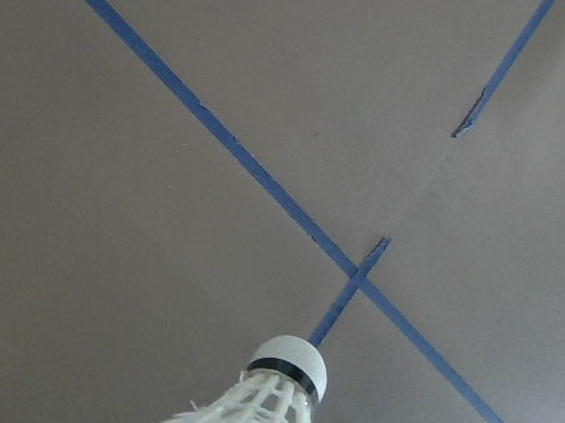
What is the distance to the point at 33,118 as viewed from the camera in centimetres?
31.5

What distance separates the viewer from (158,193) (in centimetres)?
34.8

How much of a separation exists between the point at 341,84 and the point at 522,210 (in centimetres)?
20.9

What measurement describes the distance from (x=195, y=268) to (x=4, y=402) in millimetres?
125

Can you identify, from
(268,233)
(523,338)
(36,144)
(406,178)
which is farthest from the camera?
(523,338)

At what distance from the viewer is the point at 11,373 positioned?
0.303m

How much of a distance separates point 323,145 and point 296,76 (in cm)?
5.2

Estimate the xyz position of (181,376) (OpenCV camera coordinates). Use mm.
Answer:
(-61, 100, 349)

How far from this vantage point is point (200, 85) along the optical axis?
0.366m

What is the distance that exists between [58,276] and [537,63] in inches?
17.69

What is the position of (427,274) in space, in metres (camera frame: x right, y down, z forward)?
(0.112, 0.049, 0.450)

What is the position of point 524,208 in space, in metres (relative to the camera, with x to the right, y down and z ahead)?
(0.211, -0.003, 0.509)

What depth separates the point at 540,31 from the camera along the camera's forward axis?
1.763 feet

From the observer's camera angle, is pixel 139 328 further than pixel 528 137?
No

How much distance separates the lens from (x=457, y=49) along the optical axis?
1.579 ft

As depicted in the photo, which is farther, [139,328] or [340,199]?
[340,199]

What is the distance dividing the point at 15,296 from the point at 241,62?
0.655 ft

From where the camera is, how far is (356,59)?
429mm

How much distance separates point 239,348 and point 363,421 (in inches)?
4.46

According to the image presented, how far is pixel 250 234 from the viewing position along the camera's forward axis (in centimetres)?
37.7

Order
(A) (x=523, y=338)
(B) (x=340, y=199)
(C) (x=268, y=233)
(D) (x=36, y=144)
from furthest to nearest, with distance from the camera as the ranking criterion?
(A) (x=523, y=338) > (B) (x=340, y=199) > (C) (x=268, y=233) > (D) (x=36, y=144)

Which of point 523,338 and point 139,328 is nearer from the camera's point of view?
point 139,328

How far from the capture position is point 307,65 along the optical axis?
407mm
